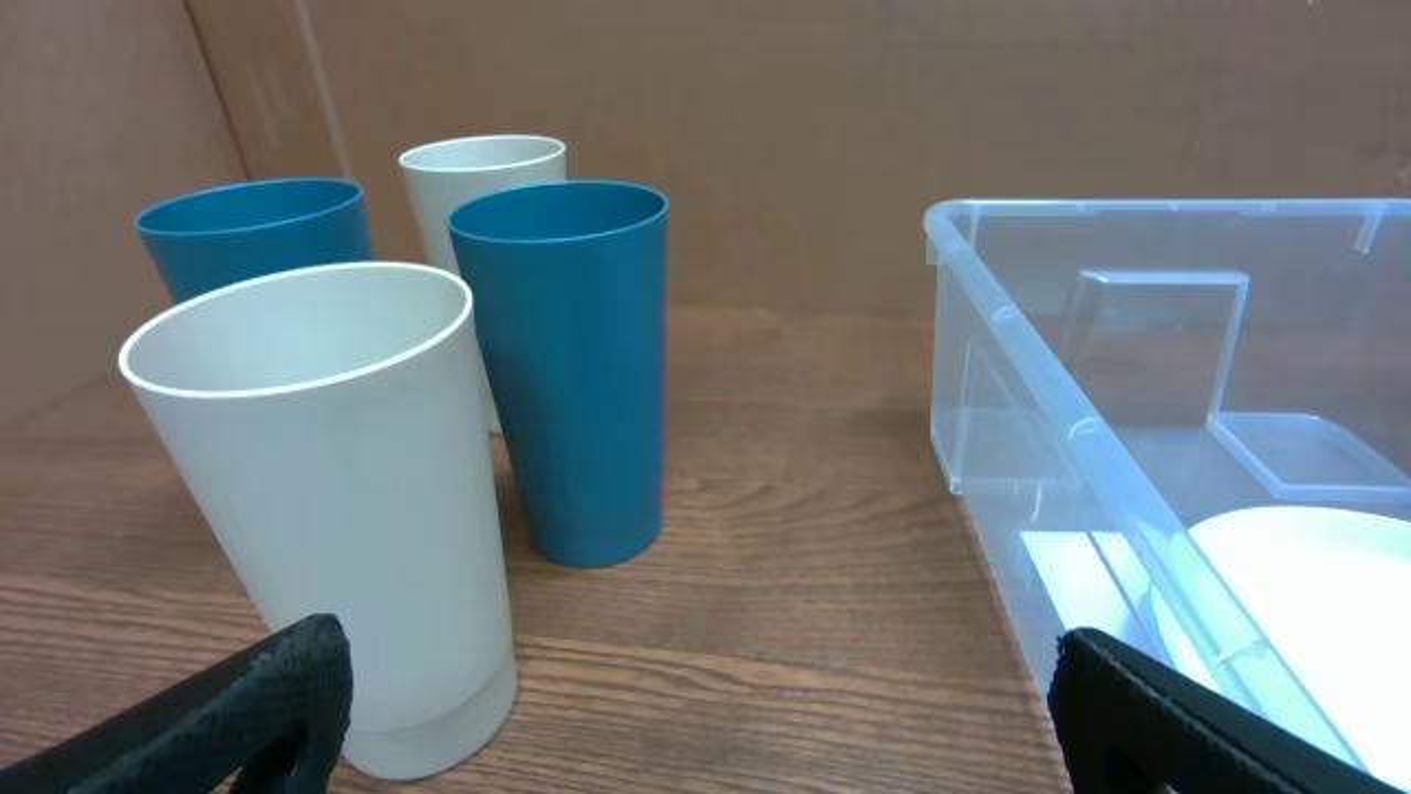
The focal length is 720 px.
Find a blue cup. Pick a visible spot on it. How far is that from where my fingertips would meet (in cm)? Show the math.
Where the fingertips would meet: pixel (702, 653), depth ≈ 9.5 cm
Blue cup: pixel (561, 241), depth ≈ 25.5 cm
Ahead = object depth - fingertip depth = 25.5 - 9.5 = 16.0 cm
Right of the fingertips ≈ -5.2 cm
Down from the fingertips ≈ -9.0 cm
Distance = √(ahead² + right² + down²) = √(16.0² + (-5.2)² + (-9.0)²) = 19.1 cm
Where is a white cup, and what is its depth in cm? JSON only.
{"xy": [256, 353], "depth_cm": 23.0}
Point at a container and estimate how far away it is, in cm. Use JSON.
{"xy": [1173, 384], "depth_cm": 42.1}
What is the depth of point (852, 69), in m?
0.52
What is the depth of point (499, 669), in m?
0.26
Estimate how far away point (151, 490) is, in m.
0.41
